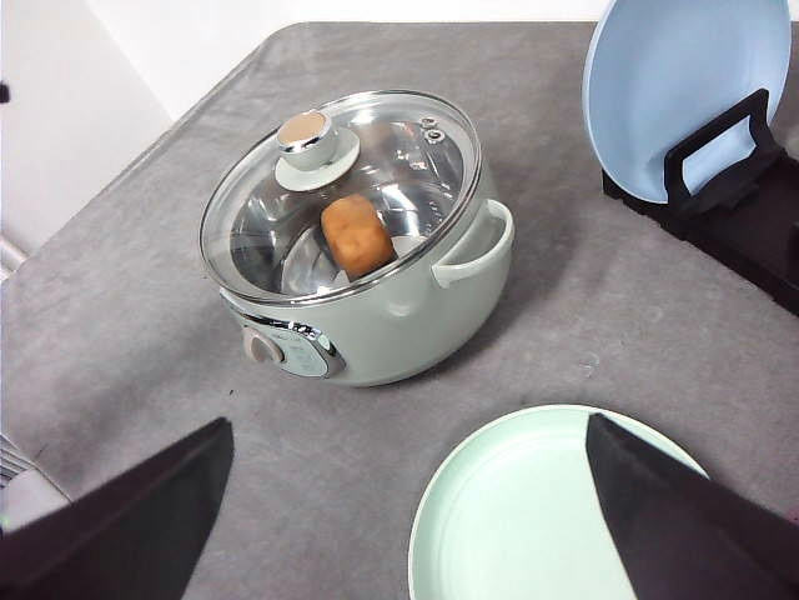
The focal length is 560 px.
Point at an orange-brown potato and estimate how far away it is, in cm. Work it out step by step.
Position in the image: (357, 234)
Opposite edges: (330, 247), (381, 222)
Span in the image = √((381 − 330)² + (247 − 222)²) = 57 px
Physical span ≈ 4.9 cm
Distance from the camera = focal length × physical span ÷ span in the image = 560 × 4.9 ÷ 57 = 48.1 cm
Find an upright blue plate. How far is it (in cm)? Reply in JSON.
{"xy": [687, 89], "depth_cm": 47.5}
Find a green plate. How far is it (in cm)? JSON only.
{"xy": [562, 519], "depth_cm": 37.3}
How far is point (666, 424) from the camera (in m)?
0.398
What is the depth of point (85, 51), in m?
1.332
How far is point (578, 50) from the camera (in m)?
0.700
